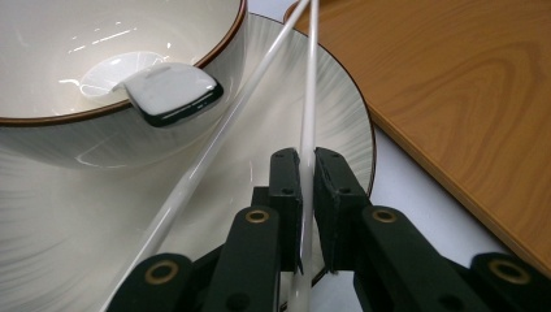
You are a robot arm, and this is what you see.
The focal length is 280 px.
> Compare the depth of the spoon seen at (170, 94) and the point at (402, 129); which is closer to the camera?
The spoon seen at (170, 94)
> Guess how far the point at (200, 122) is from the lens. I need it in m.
Approx. 0.104 meters
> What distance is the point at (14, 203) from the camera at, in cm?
Approx. 12.2 centimeters
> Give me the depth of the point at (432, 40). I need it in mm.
Approx. 204 millimeters
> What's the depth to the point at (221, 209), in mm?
Approx. 131 millimeters
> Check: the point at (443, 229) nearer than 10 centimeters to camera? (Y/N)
N
